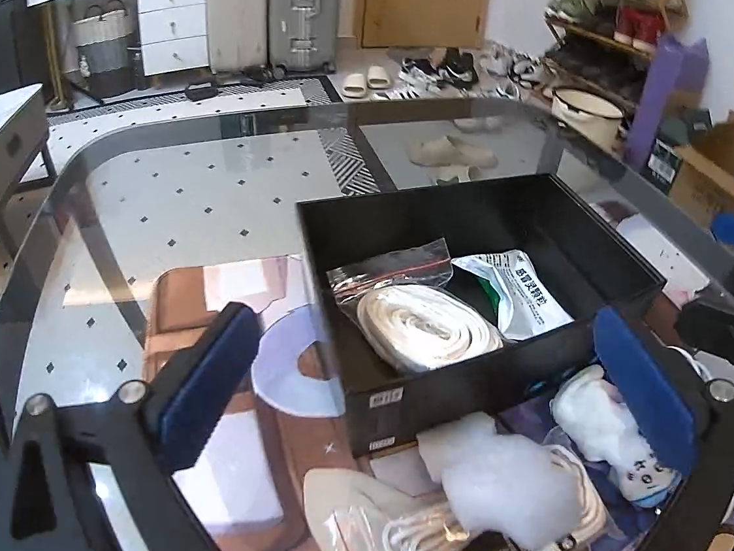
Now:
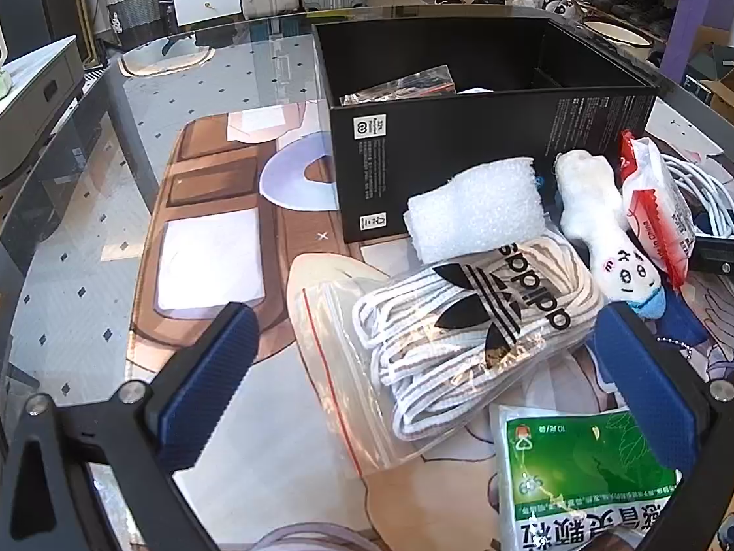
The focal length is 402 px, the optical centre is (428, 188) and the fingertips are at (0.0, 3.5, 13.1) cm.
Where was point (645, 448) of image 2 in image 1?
out of view
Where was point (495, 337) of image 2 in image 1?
out of view
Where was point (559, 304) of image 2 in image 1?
[567, 531]
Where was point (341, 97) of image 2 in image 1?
[329, 272]
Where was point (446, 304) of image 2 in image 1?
[470, 537]
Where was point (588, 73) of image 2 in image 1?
[588, 238]
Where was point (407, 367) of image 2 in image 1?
out of view
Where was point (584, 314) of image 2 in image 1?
[589, 537]
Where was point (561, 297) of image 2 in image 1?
[570, 524]
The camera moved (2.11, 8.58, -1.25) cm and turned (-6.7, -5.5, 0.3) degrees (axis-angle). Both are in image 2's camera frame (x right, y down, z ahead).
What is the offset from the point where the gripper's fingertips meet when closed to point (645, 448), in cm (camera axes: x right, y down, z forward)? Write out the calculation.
In image 1: out of view, so can't triangulate
Estimated depth ≈ 10.8 cm
Right of the camera ≈ 7.9 cm
Down from the camera ≈ 9.5 cm
Offset = (right, down, depth) - fingertips = (7.9, 9.5, 10.8) - (0.0, 3.5, 13.1) = (7.9, 6.0, -2.3) cm
Would closing now pinch that exact spot? no
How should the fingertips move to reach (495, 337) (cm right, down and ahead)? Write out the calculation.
In image 1: out of view, so can't triangulate
Estimated depth ≈ 13.3 cm
Right of the camera ≈ 2.4 cm
Down from the camera ≈ 5.2 cm
Offset = (right, down, depth) - fingertips = (2.4, 5.2, 13.3) - (0.0, 3.5, 13.1) = (2.4, 1.7, 0.2) cm
Would closing now pinch that exact spot? maybe
